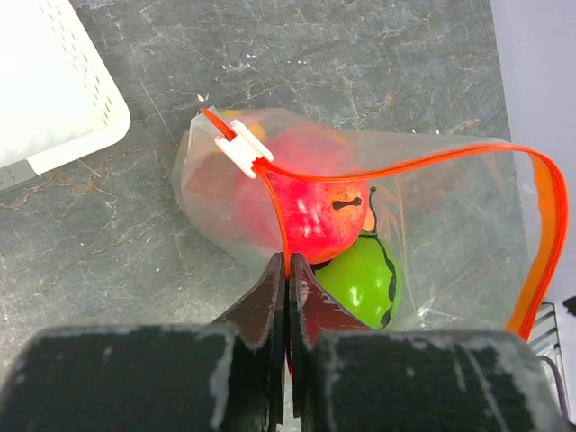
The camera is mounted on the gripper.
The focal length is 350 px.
Let me know the depth of the surface at [22, 20]. (in centimeters)
From where the picture was taken, the surface at [22, 20] is about 26.7 cm away.
The surface at [76, 58] nearer to the lens than the surface at [453, 53]? Write 1 for yes and 0 for no.
1
Measure the surface at [467, 307] to the surface at [488, 161], straight line. (in centimeters)
distance from the surface at [467, 307] to the surface at [488, 161] is roughly 22.9 cm
For the surface at [488, 161] and the surface at [108, 13], how much farther from the camera is the first (centimeters)?
The depth of the surface at [488, 161] exceeds that of the surface at [108, 13] by 25.2 cm.
depth of the surface at [92, 306]
(in centimeters)
The distance between the lens and the surface at [92, 306] is 28.2 cm.
What's the depth to the surface at [467, 307] (centimeters)?
Measured from the camera, the surface at [467, 307] is 50.7 cm away.
how far the surface at [453, 53] from the surface at [22, 20]
(in centimeters)
The direct distance between the surface at [453, 53] and the surface at [22, 20] works out to 52.1 cm.
